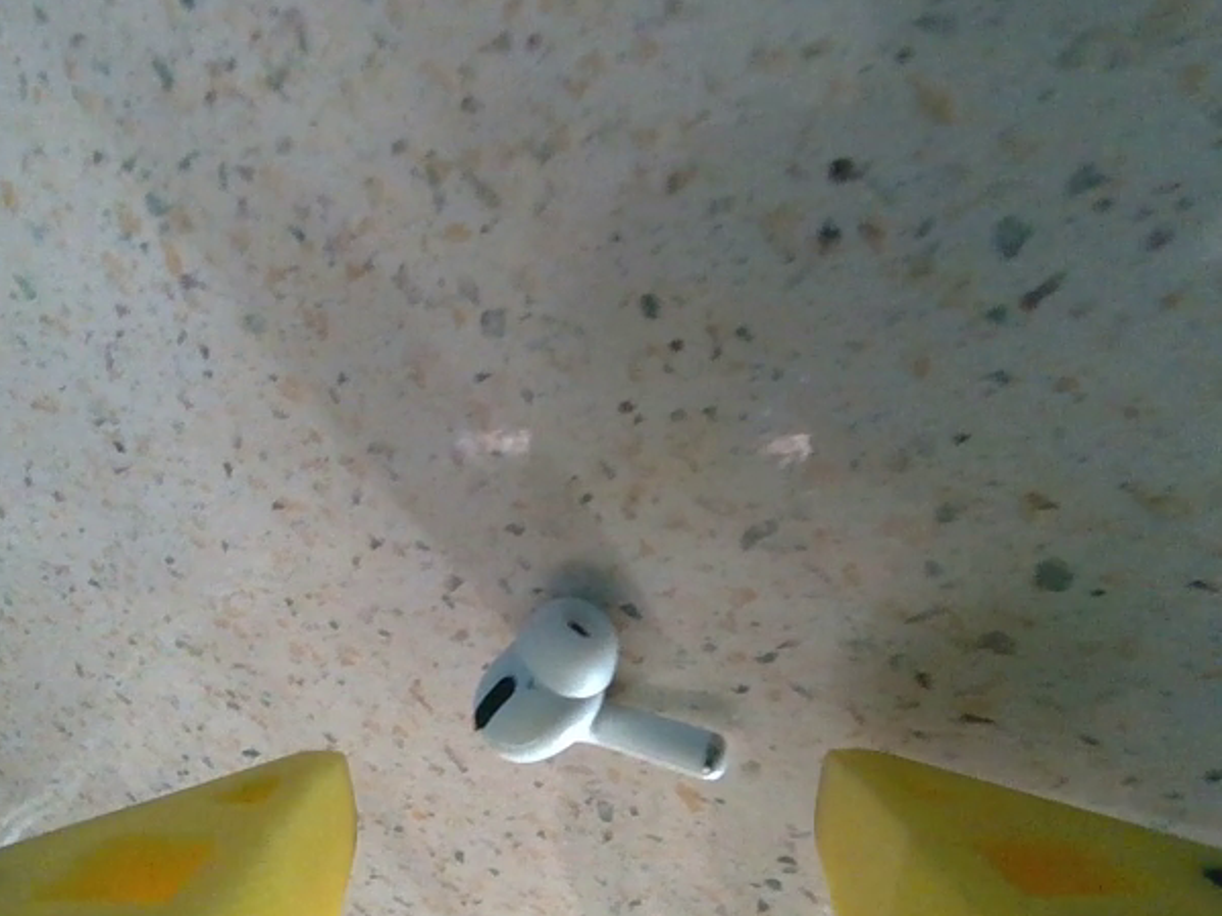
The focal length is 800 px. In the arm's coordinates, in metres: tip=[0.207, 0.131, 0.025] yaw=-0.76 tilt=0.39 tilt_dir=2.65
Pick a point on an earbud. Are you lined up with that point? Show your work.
Earbud: pixel (566, 696)
Going straight down, the gripper lands at: (625, 700)
Offset right in the image ≈ -0.005 m
Offset up in the image ≈ 0.006 m
Image right, in the arm's axes = (cos(yaw), sin(yaw)) = (cos(-0.76), sin(-0.76)) = (0.725, -0.689)
Image up, in the arm's axes = (-sin(yaw), cos(yaw)) = (0.689, 0.725)
Move = offset right * image right + offset up * image up = -0.005 * (0.725, -0.689) + 0.006 * (0.689, 0.725) = (0.001, 0.008) m
Goal = tip + move = (0.207, 0.131) + (0.001, 0.008) = (0.208, 0.139) m
Length of the move = sqrt(0.001^2 + 0.008^2) = 0.008 m
Lined up (within 0.02 m)? 0.008 < 0.02, so yes
